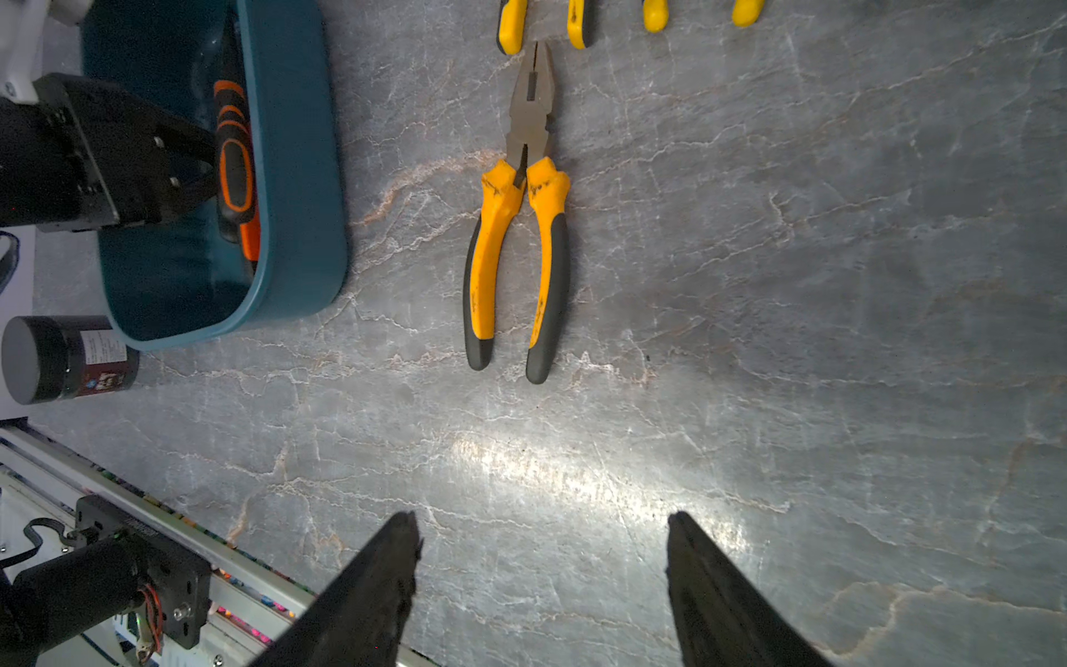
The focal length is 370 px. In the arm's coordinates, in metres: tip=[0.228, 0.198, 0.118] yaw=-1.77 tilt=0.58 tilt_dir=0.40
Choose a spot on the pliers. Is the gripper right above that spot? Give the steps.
Pliers: pixel (505, 179)
Where the gripper would land: (609, 429)
Error right in the image: about -0.050 m
Error up in the image: about 0.122 m
Image right, in the arm's axes = (cos(yaw), sin(yaw)) = (cos(-1.77), sin(-1.77)) = (-0.198, -0.980)
Image up, in the arm's axes = (-sin(yaw), cos(yaw)) = (0.980, -0.198)
Move = error right * image right + error up * image up = -0.050 * (-0.198, -0.980) + 0.122 * (0.980, -0.198) = (0.129, 0.025) m
Target = tip + move = (0.228, 0.198) + (0.129, 0.025) = (0.357, 0.223) m
Distance to move = sqrt(0.129^2 + 0.025^2) = 0.131 m
Lined up (within 0.02 m)? 0.131 >= 0.02, so no
